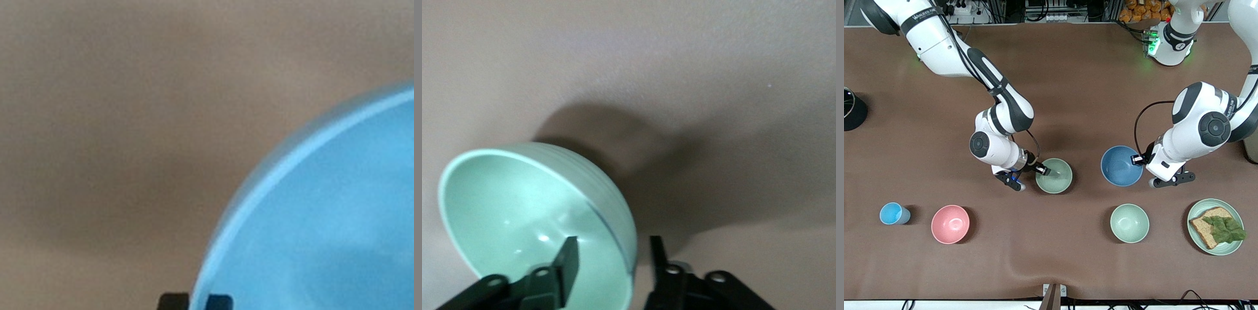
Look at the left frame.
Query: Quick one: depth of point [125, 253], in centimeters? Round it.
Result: Approximately 35cm.
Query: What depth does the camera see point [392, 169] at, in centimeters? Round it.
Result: I'd estimate 18cm.
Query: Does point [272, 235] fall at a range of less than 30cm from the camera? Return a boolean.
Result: true
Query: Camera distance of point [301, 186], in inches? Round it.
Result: Close to 7in.
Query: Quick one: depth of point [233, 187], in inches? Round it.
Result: It's 13in away.
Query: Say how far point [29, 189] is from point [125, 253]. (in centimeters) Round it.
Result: Straight line: 6cm.
